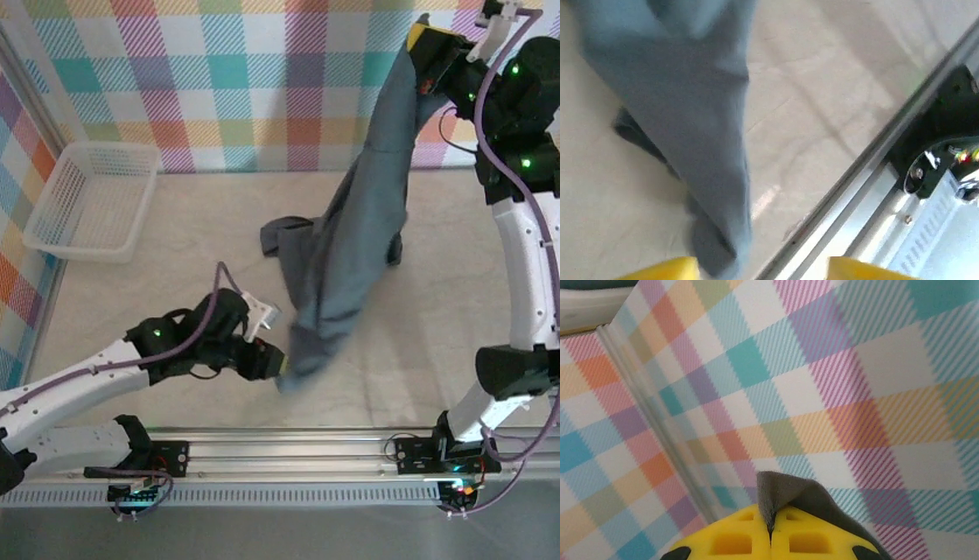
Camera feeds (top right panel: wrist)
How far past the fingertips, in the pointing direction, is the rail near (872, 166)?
22.4cm

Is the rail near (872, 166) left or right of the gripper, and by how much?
Right 11.6cm

